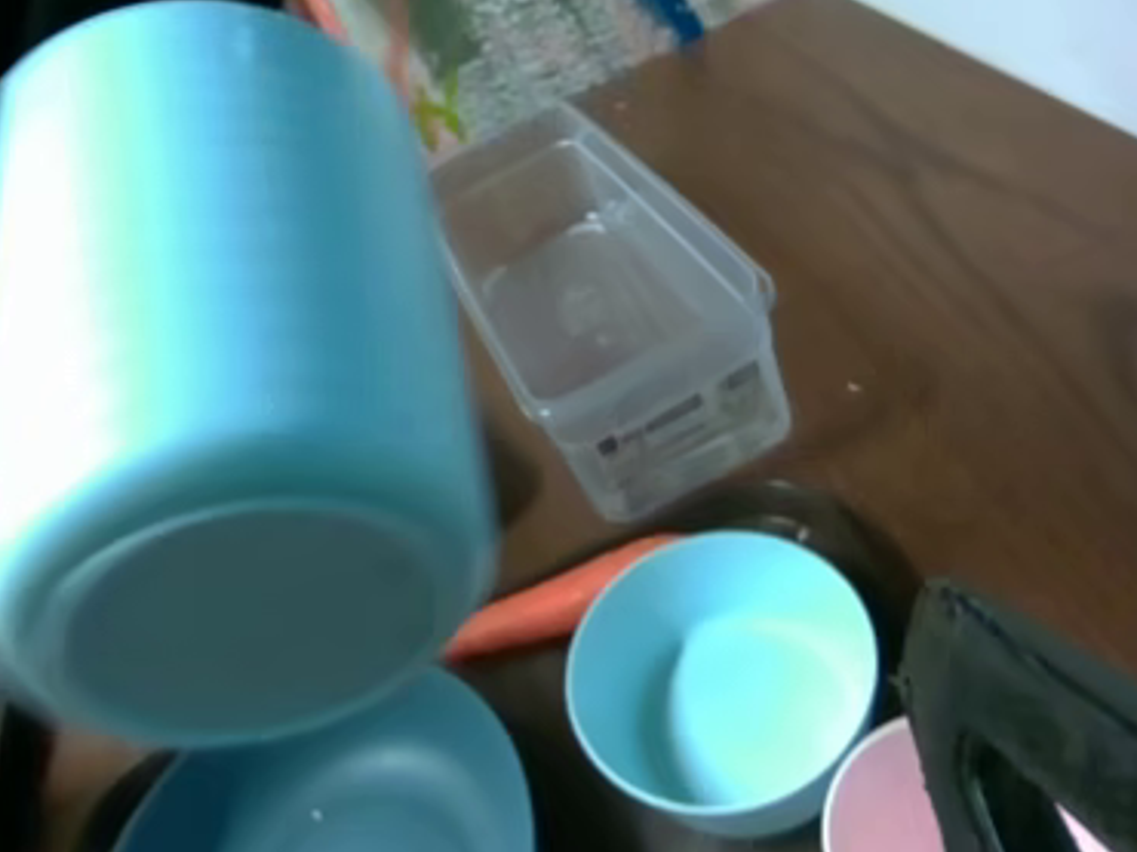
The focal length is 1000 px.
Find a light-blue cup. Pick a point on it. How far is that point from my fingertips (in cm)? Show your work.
Where the fingertips would meet: pixel (446, 666), depth ≈ 9.5 cm
Light-blue cup: pixel (228, 490), depth ≈ 9.7 cm
Ahead = object depth − fingertip depth = 9.7 − 9.5 = 0.2 cm
Right of the fingertips ≈ -2.1 cm
Down from the fingertips ≈ -1.6 cm
Straight-line distance = √(ahead² + right² + down²) = √(0.2² + (-2.1)² + (-1.6)²) = 2.6 cm
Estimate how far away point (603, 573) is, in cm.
46.1
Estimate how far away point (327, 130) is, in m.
0.136
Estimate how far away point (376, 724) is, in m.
0.456
